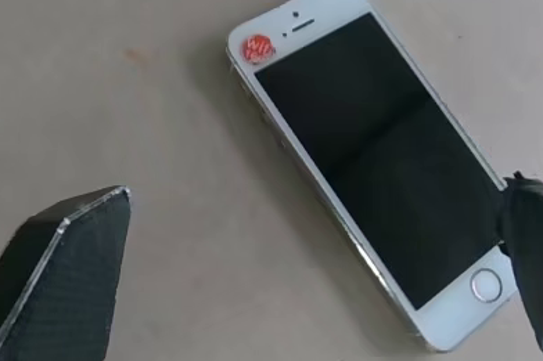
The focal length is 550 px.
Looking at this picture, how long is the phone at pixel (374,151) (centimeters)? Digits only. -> 12.2
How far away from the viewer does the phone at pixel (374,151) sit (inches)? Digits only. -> 7.0
